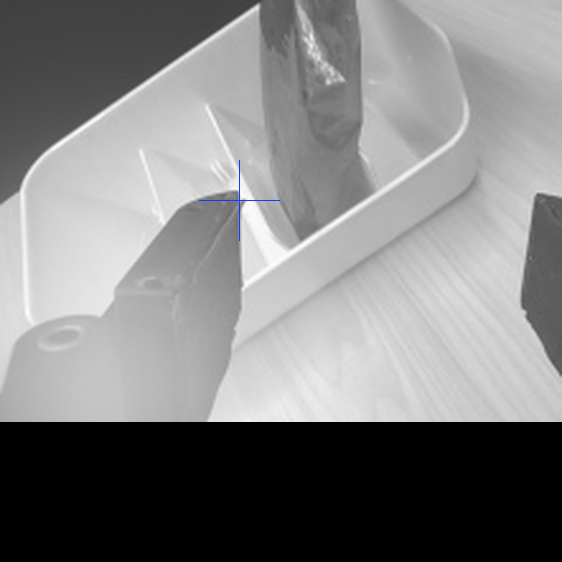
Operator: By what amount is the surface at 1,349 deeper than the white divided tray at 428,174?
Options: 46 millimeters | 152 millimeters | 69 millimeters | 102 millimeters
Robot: 152 millimeters
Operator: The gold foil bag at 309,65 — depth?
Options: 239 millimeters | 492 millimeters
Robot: 239 millimeters
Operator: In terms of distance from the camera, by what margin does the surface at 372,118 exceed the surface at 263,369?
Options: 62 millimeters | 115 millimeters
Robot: 62 millimeters
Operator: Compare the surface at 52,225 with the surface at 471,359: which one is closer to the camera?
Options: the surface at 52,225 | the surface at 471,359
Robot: the surface at 471,359
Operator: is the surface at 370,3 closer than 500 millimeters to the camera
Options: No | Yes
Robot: Yes
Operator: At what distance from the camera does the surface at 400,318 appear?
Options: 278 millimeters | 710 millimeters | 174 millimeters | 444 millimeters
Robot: 278 millimeters
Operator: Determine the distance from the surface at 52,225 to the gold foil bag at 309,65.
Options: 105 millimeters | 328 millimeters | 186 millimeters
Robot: 186 millimeters
